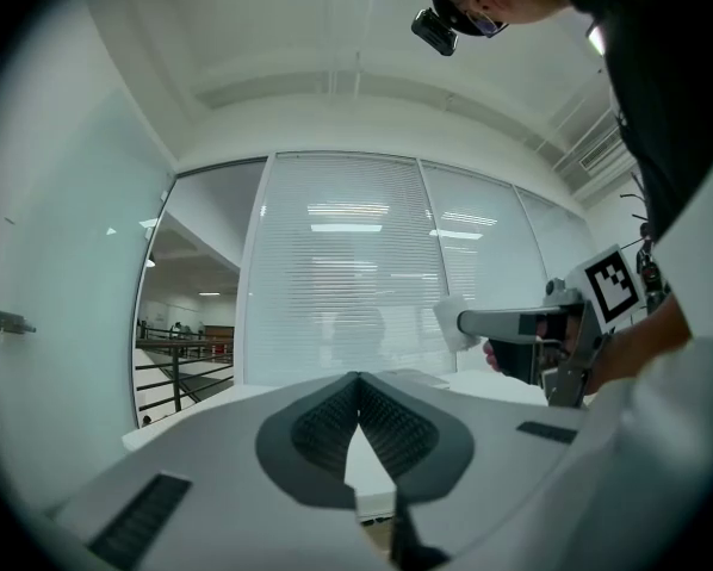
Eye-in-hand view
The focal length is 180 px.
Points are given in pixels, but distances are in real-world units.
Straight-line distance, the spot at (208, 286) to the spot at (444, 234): 148 inches.
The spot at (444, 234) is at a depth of 41 inches.
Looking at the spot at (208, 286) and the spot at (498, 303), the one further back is the spot at (208, 286).
